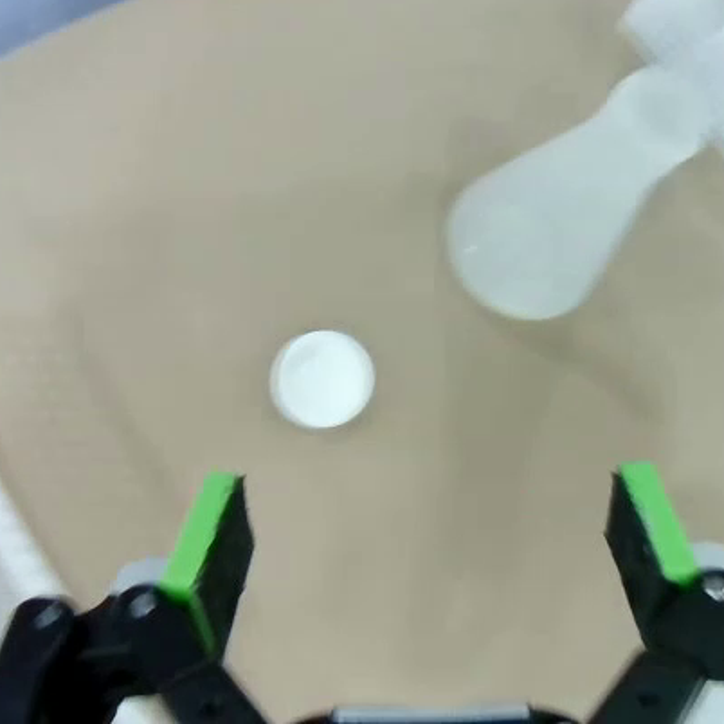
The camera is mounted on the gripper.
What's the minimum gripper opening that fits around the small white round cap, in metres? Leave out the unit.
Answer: 0.058
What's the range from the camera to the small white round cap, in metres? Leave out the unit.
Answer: 0.356
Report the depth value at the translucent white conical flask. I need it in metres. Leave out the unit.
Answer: 0.387
